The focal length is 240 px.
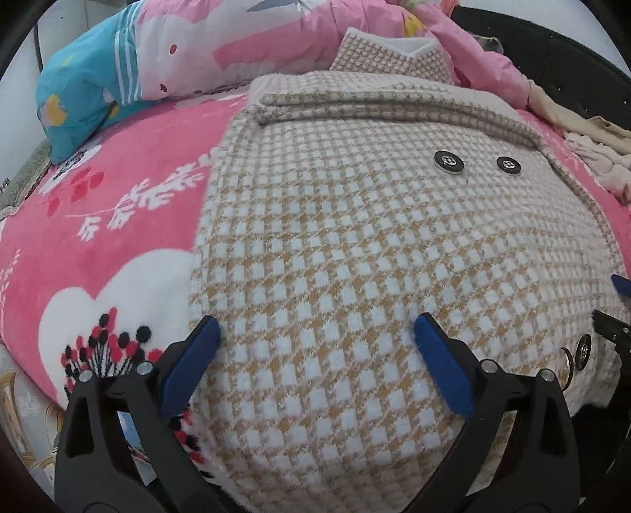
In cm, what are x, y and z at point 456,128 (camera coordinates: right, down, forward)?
(15.2, -13.4, 20.8)

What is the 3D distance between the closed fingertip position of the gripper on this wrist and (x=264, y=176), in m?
0.10

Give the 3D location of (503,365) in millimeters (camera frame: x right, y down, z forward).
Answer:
(87, 53, 80)

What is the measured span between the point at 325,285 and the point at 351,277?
0.01 m

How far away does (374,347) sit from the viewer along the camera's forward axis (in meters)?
0.10

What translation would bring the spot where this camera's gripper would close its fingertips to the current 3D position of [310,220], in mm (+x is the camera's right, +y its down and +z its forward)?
(-4, -52, 5)

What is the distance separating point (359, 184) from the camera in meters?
0.15

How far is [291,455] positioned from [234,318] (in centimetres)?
6.9

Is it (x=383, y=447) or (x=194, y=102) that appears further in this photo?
(x=194, y=102)

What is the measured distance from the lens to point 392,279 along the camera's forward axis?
0.11 m

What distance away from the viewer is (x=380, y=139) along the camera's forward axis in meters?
0.19

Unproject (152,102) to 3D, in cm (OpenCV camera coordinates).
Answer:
(-37.5, -34.0, 37.7)

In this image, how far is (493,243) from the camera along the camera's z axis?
0.12 m

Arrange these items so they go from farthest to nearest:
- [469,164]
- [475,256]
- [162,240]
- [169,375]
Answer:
1. [469,164]
2. [162,240]
3. [475,256]
4. [169,375]

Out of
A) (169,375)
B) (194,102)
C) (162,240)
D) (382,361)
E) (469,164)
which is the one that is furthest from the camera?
(194,102)

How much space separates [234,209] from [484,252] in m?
0.15

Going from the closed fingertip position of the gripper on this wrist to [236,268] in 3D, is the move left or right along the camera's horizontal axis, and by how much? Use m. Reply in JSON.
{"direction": "left", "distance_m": 0.041}

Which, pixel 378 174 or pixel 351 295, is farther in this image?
pixel 378 174

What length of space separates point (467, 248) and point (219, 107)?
390 mm

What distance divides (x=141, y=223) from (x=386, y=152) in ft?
0.67

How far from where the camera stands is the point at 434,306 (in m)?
0.10

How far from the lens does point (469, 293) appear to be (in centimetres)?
10.1

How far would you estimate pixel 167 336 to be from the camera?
10.6 cm

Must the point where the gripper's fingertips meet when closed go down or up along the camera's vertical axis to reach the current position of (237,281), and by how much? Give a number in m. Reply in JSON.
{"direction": "up", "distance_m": 0.020}

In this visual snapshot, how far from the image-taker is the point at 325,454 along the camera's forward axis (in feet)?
0.26

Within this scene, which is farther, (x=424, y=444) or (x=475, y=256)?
(x=475, y=256)

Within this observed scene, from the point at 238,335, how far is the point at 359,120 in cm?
21.9
